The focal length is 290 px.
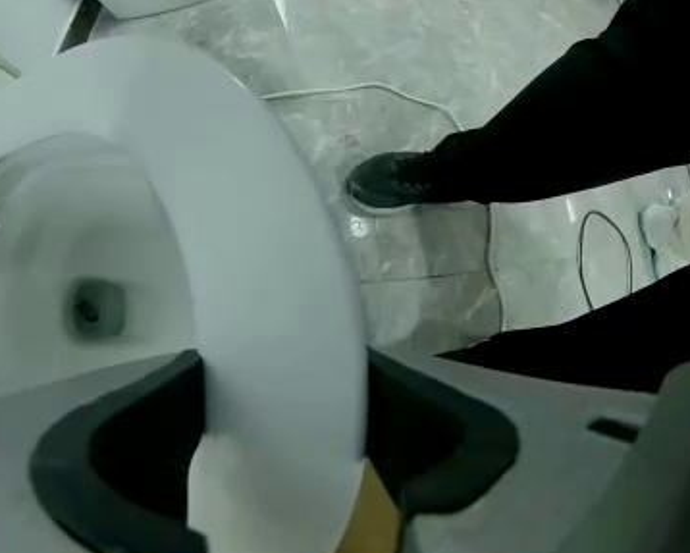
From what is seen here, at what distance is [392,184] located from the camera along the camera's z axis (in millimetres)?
533

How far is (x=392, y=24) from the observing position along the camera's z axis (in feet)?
1.991

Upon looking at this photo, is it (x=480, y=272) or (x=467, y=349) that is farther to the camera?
(x=480, y=272)

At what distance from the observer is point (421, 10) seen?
0.624m

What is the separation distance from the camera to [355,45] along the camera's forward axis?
58.6 cm

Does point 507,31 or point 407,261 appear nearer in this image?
point 407,261

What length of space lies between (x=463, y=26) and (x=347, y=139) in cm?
54.0

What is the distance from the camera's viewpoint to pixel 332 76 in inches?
22.49

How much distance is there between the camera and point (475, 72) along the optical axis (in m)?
0.627

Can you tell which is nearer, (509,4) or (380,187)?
(380,187)

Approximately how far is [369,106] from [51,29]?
0.893m

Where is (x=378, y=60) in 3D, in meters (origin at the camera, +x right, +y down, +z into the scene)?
(0.107, -0.507, 0.591)

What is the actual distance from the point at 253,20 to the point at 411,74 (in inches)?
17.59

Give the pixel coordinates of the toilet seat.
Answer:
(249, 222)

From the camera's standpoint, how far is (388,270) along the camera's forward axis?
0.569m

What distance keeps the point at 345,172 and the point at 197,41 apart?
548 millimetres

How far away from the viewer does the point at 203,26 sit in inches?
21.09

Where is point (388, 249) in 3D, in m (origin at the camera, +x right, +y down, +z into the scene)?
(0.083, -0.050, 0.571)
